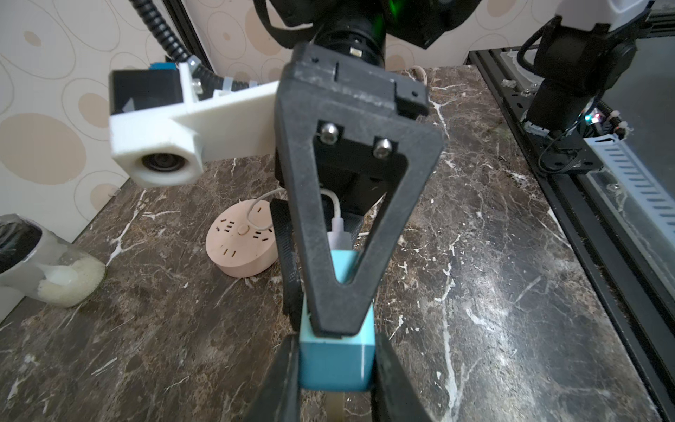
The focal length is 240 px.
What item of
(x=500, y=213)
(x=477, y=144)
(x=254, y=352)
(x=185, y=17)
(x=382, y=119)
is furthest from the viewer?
(x=185, y=17)

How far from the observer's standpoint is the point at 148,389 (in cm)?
24.2

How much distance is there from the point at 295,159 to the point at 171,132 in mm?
64

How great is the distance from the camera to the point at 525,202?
313 millimetres

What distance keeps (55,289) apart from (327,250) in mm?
409

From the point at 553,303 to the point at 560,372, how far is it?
60 millimetres

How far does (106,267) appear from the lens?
343mm

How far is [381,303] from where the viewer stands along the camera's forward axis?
261 millimetres

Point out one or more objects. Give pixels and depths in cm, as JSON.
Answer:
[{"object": "teal cube", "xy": [336, 361], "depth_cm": 7.7}]

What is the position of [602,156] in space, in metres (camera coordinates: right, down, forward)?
(0.377, -0.071, 0.334)

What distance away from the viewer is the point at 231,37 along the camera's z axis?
0.646 metres

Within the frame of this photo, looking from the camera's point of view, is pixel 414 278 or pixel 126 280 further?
pixel 126 280

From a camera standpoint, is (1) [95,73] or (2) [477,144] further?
(1) [95,73]

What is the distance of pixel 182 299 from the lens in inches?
11.68

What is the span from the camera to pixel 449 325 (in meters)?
0.240

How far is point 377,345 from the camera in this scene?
0.082 m

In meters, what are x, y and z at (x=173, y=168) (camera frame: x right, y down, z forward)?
(-0.082, -0.019, 0.119)

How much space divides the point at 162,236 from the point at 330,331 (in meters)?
0.390
